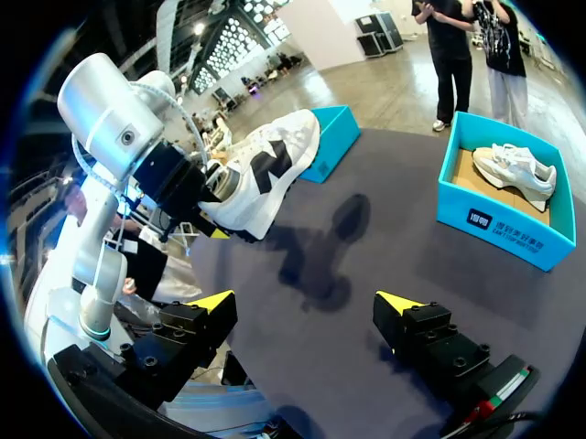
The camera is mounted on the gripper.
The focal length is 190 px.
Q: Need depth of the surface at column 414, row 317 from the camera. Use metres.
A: 0.066 m
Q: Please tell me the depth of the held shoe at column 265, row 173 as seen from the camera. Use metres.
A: 0.298 m
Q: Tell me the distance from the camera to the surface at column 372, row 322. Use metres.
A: 0.366 m
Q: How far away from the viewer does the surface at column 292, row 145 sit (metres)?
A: 0.313 m
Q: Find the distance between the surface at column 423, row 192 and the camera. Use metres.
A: 0.454 m
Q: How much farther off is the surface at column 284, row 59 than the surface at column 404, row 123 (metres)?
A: 3.481 m
